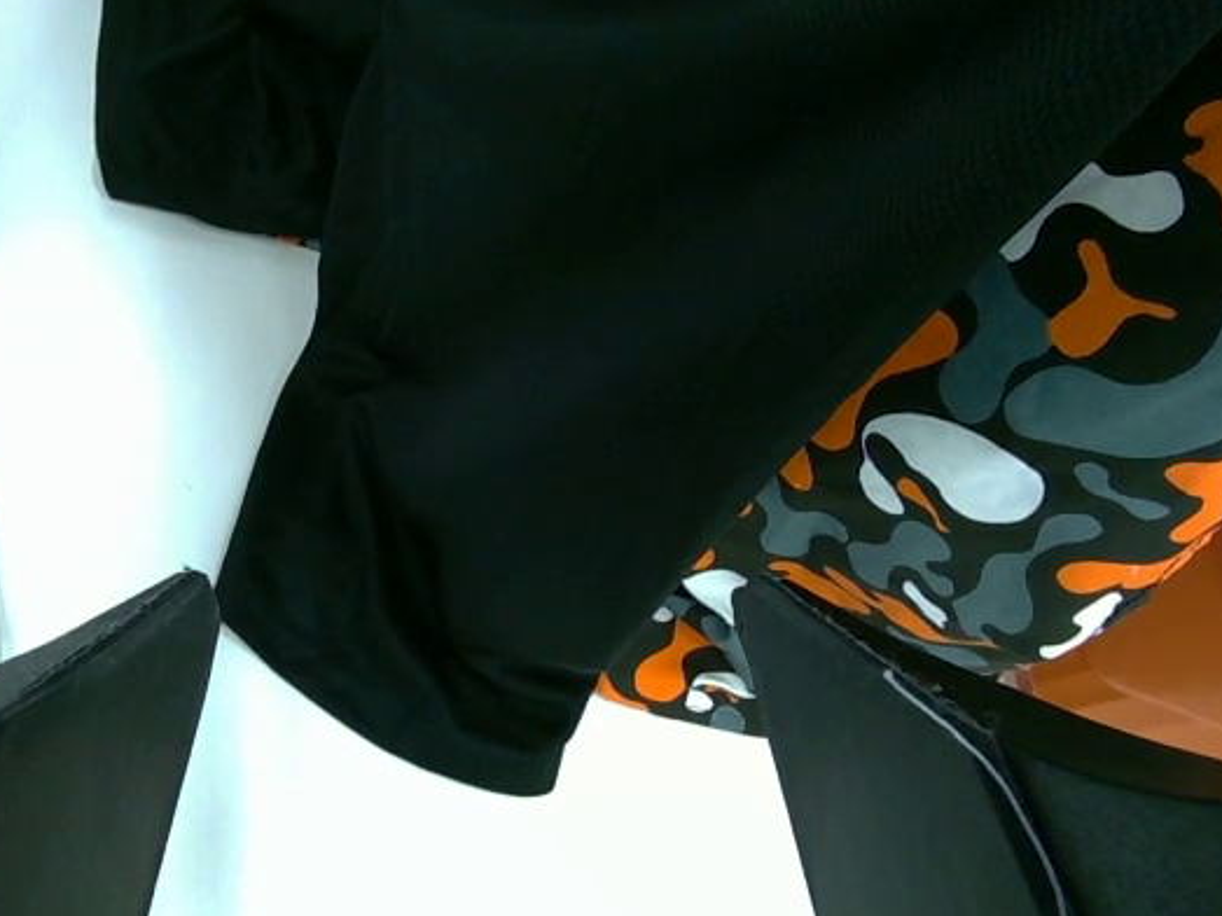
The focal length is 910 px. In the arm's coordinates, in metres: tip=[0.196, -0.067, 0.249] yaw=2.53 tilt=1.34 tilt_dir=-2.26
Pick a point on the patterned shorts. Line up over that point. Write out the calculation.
Patterned shorts: at (1052, 431)
Spot straight below the gripper: (281, 796)
Offset right in the image ≈ 0.162 m
Offset up in the image ≈ 0.072 m
Image right, in the arm's axes = (cos(yaw), sin(yaw)) = (cos(2.53), sin(2.53)) = (-0.819, 0.574)
Image up, in the arm's axes = (-sin(yaw), cos(yaw)) = (-0.574, -0.819)
Move = offset right · image right + offset up · image up = 0.162 · (-0.819, 0.574) + 0.072 · (-0.574, -0.819) = (-0.174, 0.034) m
New position = tip + move = (0.196, -0.067) + (-0.174, 0.034) = (0.022, -0.033) m
Length of the move = √((-0.174)² + 0.034²) = 0.177 m
Lined up before the move (within 0.02 m)? 0.177 ≥ 0.02, so no
